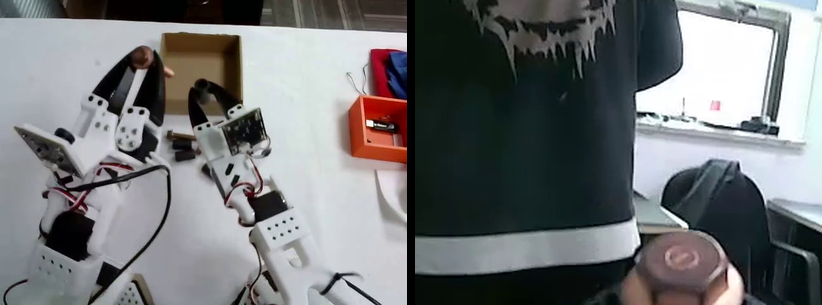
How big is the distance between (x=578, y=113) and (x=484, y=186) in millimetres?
154

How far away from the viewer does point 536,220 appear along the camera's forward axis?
861mm

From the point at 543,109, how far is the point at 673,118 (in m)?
1.178

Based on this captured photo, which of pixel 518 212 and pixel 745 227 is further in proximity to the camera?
pixel 745 227

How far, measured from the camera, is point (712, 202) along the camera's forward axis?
1857mm

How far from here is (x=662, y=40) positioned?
97.3 cm

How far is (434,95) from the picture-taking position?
0.825 meters

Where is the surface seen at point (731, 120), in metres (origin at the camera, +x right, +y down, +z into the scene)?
(0.383, -0.111, 2.086)

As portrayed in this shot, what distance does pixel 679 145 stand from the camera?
1992mm

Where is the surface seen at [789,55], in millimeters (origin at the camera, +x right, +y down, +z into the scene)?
(582, -333, 2082)

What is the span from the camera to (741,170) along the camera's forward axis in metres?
2.075

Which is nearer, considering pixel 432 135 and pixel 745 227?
pixel 432 135

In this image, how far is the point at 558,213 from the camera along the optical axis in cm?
86.8

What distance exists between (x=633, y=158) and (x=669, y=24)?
0.716 ft

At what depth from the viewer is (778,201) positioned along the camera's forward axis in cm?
208.9

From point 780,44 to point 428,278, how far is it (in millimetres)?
1551

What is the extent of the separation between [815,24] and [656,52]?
4.278 feet

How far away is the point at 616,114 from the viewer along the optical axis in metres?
0.900

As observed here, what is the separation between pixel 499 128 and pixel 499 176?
0.206 feet

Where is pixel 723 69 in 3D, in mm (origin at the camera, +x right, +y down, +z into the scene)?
(350, -279, 2064)
